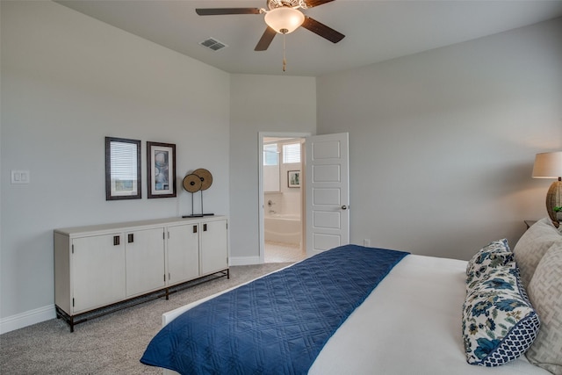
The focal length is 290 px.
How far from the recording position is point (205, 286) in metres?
3.52

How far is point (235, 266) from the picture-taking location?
4402mm

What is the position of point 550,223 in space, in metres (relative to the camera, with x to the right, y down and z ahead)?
(1.87, 0.25, 1.99)

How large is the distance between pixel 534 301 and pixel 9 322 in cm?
360

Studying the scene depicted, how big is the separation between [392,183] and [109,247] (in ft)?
11.4

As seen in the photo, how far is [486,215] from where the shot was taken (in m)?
3.38

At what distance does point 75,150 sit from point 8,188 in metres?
0.61

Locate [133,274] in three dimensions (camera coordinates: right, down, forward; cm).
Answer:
(-146, 87, 285)

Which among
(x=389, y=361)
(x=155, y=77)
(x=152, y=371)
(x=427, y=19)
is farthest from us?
(x=155, y=77)

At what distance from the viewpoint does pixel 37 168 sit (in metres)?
2.60

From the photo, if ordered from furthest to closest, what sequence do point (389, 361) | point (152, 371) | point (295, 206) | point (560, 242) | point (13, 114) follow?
1. point (295, 206)
2. point (13, 114)
3. point (152, 371)
4. point (560, 242)
5. point (389, 361)

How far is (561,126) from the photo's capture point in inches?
120

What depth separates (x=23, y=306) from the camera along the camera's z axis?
8.24 ft

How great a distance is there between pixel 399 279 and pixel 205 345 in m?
1.26

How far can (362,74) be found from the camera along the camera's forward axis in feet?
13.9

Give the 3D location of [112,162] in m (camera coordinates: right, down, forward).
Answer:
(-1.82, -0.27, 3.11)

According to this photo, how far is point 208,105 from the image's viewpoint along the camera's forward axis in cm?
421

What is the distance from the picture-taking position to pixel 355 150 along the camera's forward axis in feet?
14.2

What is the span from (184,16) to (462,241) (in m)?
4.07

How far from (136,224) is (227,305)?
2.08 metres

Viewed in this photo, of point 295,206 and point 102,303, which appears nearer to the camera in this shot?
point 102,303

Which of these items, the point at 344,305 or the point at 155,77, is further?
the point at 155,77

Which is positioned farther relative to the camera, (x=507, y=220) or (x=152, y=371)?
(x=507, y=220)
